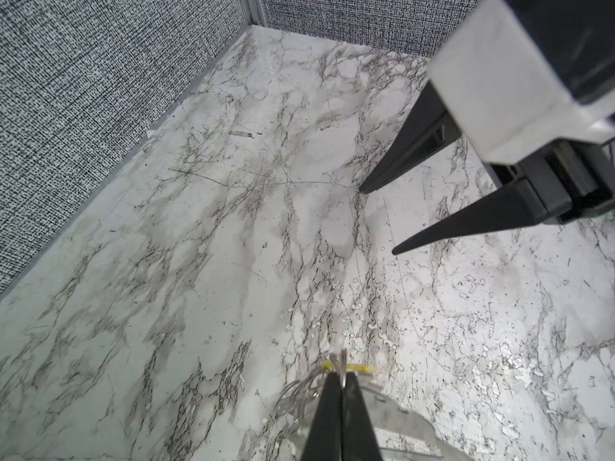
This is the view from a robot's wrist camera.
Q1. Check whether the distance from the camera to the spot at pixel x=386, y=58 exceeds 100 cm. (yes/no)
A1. No.

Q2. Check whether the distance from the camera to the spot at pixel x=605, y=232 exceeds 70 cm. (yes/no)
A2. No.

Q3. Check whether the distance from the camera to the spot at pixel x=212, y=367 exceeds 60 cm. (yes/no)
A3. No.

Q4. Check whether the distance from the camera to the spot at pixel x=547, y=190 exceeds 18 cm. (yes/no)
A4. No.

